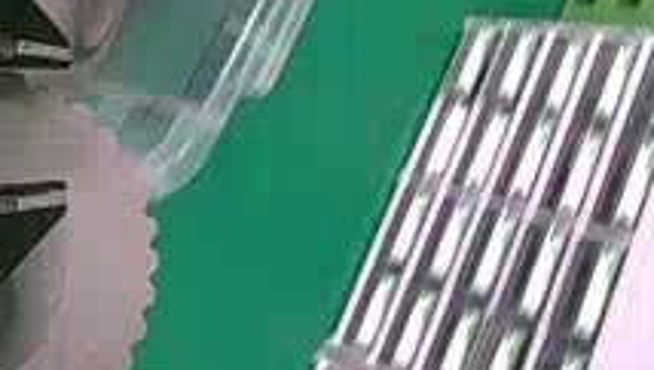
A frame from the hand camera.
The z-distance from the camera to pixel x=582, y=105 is 51.1 centimeters.
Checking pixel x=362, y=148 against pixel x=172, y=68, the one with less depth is pixel x=172, y=68.
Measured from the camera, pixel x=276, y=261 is 52.7 centimeters away.
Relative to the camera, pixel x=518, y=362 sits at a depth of 47.0 centimeters.
